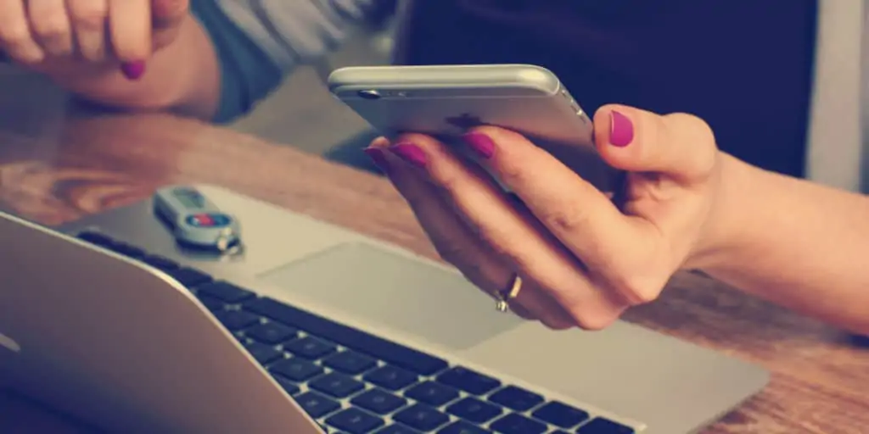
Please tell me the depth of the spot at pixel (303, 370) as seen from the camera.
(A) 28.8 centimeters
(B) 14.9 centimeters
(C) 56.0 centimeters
(C)
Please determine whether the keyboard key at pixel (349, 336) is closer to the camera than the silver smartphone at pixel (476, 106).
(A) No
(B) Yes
(A)
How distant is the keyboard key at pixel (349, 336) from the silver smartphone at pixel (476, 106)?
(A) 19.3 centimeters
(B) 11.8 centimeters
(B)
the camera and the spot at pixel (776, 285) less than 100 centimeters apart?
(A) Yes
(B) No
(A)
